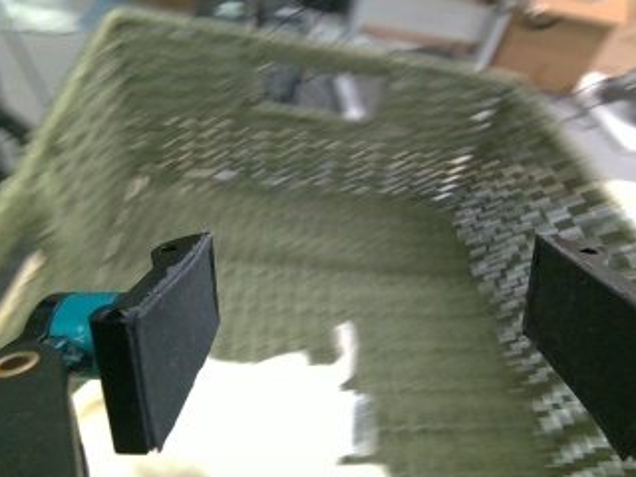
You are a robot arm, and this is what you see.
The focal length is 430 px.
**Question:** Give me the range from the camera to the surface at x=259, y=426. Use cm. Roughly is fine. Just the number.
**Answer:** 21

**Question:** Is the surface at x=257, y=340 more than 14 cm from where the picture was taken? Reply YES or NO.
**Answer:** YES

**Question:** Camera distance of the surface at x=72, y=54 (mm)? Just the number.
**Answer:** 1730

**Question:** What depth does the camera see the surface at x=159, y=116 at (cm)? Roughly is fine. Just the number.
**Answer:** 29

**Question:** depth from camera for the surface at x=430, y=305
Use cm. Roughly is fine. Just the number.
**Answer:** 29

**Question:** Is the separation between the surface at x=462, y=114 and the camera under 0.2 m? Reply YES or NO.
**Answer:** NO

